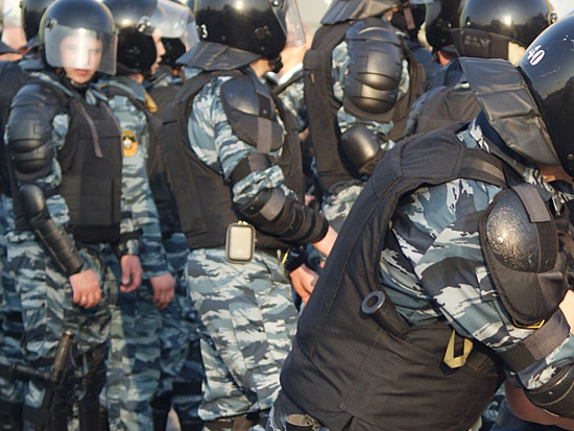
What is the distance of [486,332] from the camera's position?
409 cm

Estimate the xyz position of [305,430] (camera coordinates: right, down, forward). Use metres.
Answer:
(0.05, 0.53, 4.60)

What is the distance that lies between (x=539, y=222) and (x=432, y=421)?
724 mm

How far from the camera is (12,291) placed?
385 inches

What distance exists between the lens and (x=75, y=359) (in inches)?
342

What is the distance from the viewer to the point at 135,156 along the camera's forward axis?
9.77 metres

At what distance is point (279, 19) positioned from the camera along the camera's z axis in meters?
7.86

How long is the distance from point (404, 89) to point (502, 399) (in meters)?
2.09

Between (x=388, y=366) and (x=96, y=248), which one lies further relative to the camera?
(x=96, y=248)

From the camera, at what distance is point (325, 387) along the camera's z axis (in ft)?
15.0

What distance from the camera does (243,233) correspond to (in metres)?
7.12

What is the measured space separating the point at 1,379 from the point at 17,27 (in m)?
8.80

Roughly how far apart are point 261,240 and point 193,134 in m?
0.50

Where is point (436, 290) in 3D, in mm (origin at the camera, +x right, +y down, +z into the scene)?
(328, 164, 4084)

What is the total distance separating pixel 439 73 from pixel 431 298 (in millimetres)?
5174

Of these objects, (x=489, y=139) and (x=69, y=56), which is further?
(x=69, y=56)

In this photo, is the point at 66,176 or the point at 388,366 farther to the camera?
the point at 66,176

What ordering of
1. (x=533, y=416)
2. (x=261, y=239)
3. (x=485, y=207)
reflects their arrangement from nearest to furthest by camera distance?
(x=485, y=207), (x=533, y=416), (x=261, y=239)

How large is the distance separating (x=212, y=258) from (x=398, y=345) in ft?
10.0

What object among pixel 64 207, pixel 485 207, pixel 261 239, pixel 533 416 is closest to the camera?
pixel 485 207

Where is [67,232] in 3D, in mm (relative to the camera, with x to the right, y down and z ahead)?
(-1025, 78, 8697)

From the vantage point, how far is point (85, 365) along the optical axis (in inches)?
350

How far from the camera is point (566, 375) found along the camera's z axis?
411 cm
